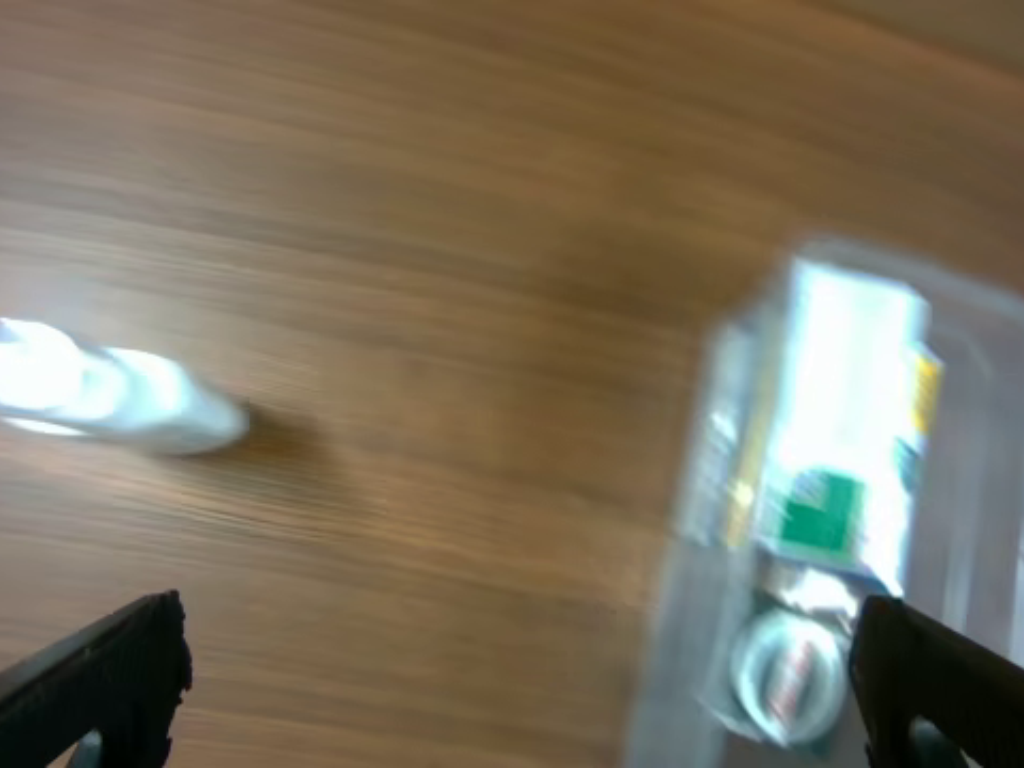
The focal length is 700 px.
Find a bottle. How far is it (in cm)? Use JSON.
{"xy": [69, 387], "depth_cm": 21.7}
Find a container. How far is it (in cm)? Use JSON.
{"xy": [976, 545], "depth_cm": 39.2}
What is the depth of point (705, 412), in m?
0.383
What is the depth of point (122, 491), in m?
0.330
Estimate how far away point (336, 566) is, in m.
0.339
